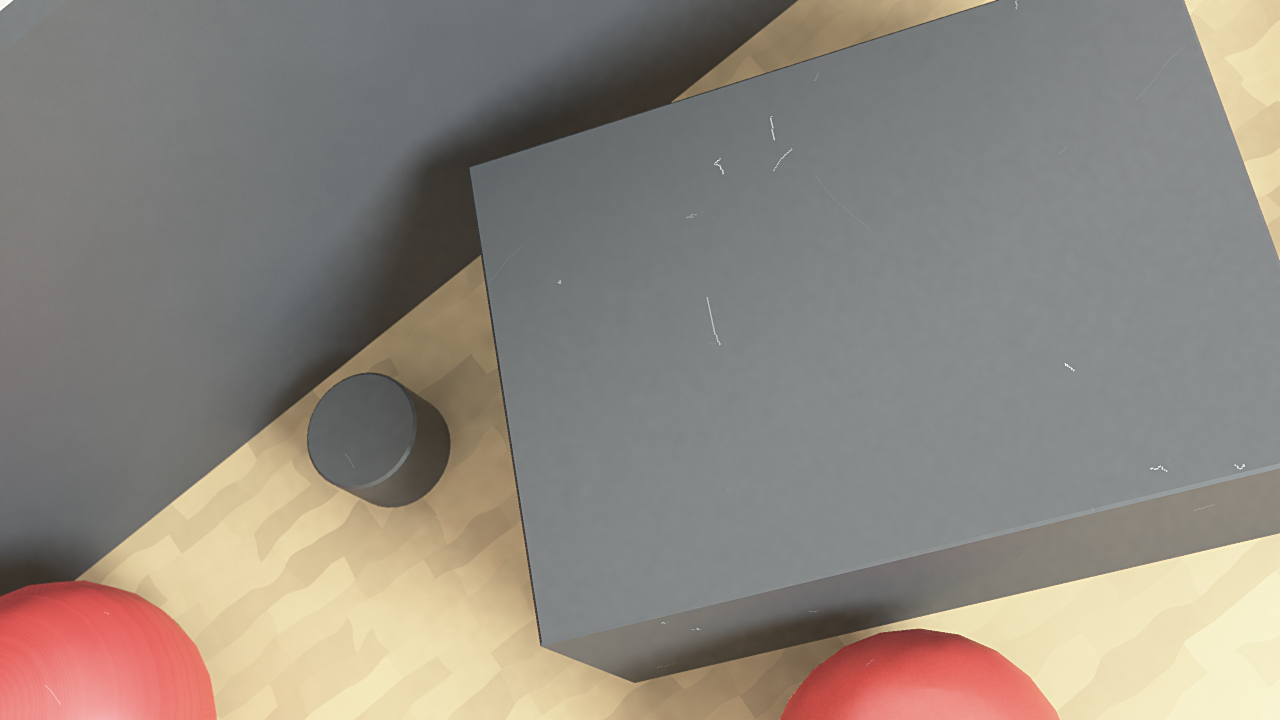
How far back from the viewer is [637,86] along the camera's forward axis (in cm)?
43.3

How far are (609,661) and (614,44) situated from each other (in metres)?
0.164

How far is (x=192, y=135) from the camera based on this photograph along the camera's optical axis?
34.6 centimetres

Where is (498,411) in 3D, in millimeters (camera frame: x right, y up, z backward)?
(-40, -15, -434)

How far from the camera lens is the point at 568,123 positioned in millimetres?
427

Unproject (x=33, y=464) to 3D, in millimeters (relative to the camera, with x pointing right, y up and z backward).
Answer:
(-161, -28, -404)

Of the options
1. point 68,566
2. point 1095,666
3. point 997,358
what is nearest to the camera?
point 997,358

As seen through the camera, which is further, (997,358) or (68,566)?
(68,566)

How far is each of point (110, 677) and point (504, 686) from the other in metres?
0.100

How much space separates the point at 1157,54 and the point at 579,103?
0.158m

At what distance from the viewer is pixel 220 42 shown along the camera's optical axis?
1.082ft

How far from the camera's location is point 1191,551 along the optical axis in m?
0.364

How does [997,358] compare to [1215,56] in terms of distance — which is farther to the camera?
[1215,56]

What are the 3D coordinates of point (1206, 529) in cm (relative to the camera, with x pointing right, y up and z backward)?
(12.8, -3.8, -34.3)

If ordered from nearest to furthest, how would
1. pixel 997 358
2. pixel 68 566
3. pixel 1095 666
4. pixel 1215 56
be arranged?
pixel 997 358, pixel 1095 666, pixel 1215 56, pixel 68 566

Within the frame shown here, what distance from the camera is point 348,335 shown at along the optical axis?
0.444m

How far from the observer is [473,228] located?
1.441 ft

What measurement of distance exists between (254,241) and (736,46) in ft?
0.501

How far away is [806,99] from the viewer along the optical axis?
35.5 centimetres

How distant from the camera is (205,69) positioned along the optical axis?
33.3 cm

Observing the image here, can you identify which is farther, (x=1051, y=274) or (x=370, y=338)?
(x=370, y=338)

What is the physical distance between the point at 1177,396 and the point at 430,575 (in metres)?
0.210

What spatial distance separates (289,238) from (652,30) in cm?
11.3
